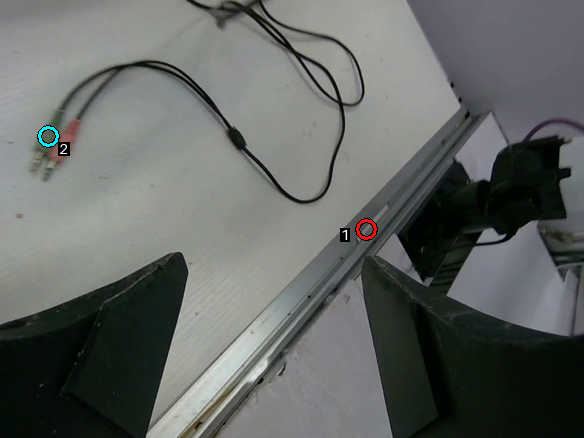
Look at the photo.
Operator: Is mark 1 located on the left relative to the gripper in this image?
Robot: Nope
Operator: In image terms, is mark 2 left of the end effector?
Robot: Yep
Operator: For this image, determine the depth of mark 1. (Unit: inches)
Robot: 15.6 in.
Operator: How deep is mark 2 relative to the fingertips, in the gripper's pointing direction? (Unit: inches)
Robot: 4.2 in along the approach axis.
